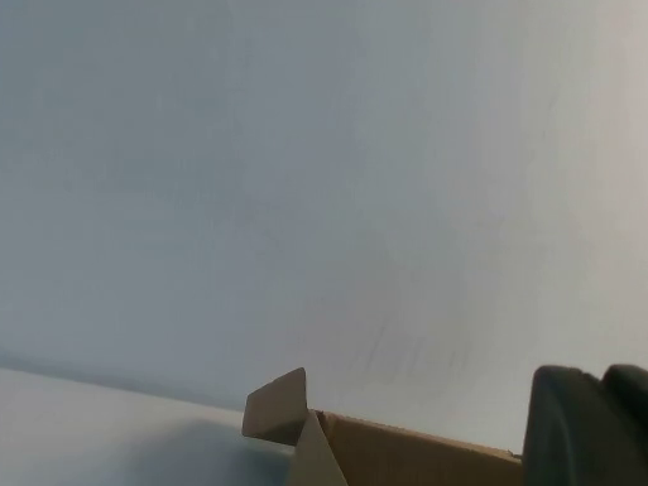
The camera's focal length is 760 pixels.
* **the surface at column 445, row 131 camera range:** 77.3 cm
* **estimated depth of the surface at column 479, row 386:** 88.4 cm
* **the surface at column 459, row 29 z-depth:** 74.3 cm
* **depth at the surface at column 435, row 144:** 77.5 cm
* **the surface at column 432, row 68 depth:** 74.8 cm
